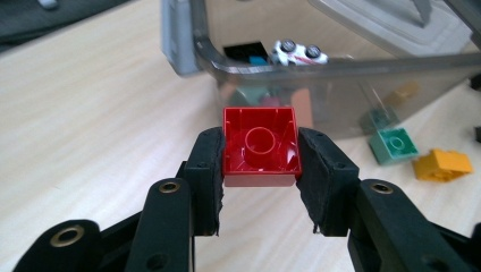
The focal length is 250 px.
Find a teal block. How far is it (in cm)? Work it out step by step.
Position in the image: (393, 146)
Endpoints: (375, 153), (409, 138)
Apparent size = √((409 - 375)² + (153 - 138)²) = 37 px
Physical size ≈ 3.8 cm
Distance = focal length · physical size / apparent size = 250 · 3.8 / 37 = 25.7 cm
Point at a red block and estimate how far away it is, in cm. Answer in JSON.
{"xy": [253, 166], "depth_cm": 9.8}
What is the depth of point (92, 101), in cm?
27.6
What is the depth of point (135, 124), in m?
0.27
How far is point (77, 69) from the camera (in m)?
0.30
